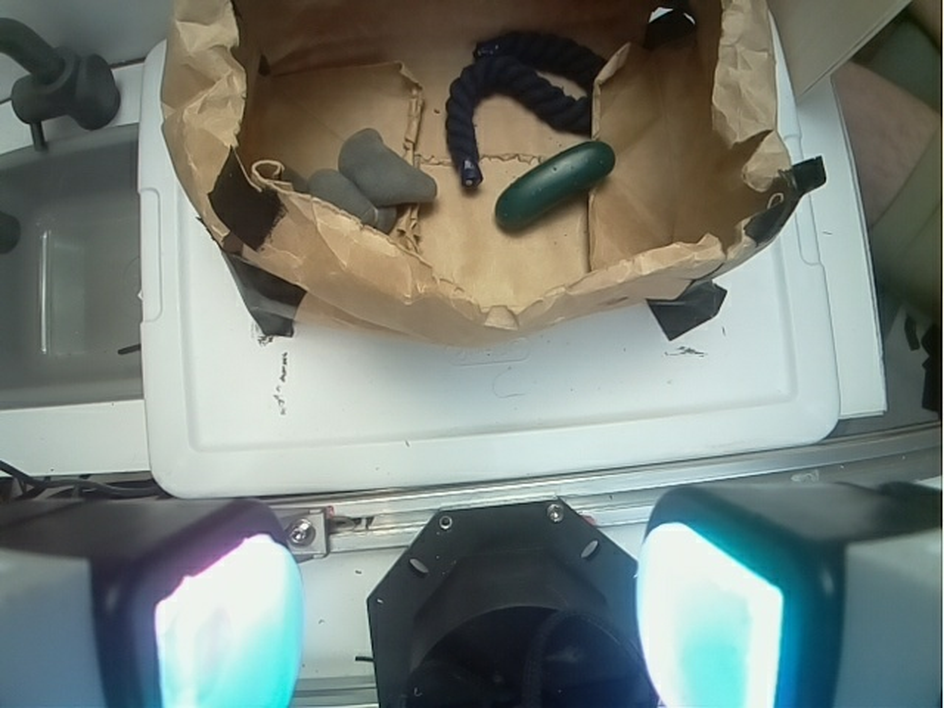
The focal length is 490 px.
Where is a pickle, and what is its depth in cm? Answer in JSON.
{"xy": [556, 183], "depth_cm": 26.4}
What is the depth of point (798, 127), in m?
0.286
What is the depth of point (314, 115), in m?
0.289
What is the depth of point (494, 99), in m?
0.293
